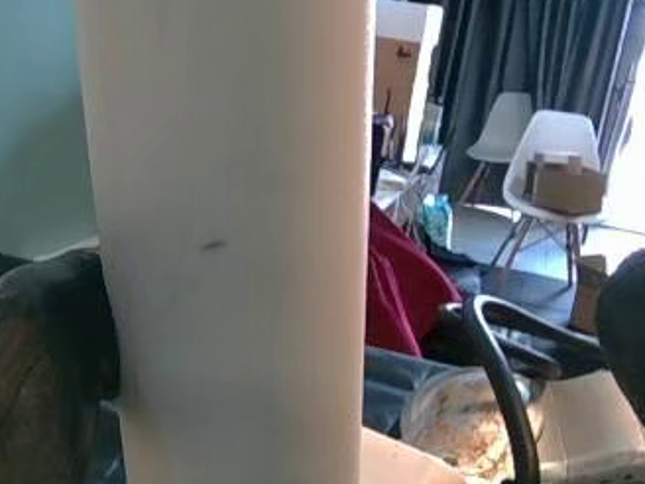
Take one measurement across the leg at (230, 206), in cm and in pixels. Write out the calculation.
Physical size ≈ 2.9 cm
Edge pixels: (95, 206), (364, 206)
Size in the image = 364 - 95 = 269 px
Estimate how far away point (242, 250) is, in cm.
8.0
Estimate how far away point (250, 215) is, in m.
0.078
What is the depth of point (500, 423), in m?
0.232
